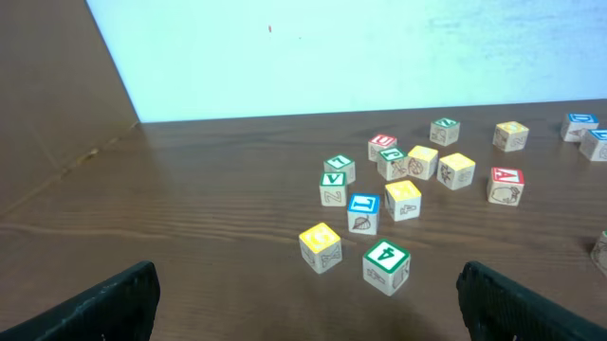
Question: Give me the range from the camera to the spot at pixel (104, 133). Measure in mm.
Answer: Approximately 615mm.

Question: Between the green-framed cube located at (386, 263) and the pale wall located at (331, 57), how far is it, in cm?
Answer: Approximately 42cm.

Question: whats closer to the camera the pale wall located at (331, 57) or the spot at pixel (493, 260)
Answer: The spot at pixel (493, 260).

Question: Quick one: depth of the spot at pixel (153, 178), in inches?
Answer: Approximately 19in.

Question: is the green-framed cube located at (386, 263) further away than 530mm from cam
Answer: No.

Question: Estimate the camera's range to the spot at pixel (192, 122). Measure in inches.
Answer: Approximately 26in.

